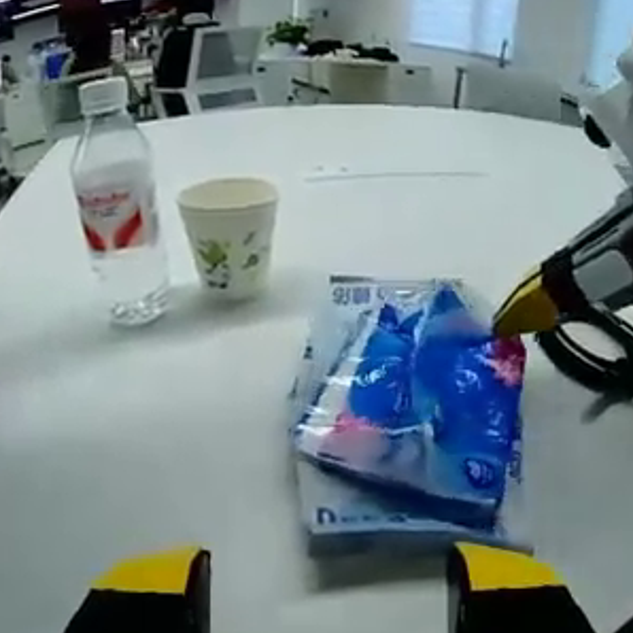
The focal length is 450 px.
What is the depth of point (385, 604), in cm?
17.1
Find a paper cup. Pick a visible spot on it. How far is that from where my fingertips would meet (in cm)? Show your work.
Where the fingertips would meet: at (320, 529), depth ≈ 12.4 cm
Paper cup: at (228, 211), depth ≈ 28.0 cm
Forward = object depth - fingertip depth = 28.0 - 12.4 = 15.6 cm
Right of the fingertips ≈ -6.4 cm
Down from the fingertips ≈ -14.5 cm
Straight-line distance = sqrt(forward^2 + right^2 + down^2) = sqrt(15.6^2 + (-6.4)^2 + (-14.5)^2) = 22.2 cm
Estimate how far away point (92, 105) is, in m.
0.21
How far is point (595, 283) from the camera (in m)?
0.20
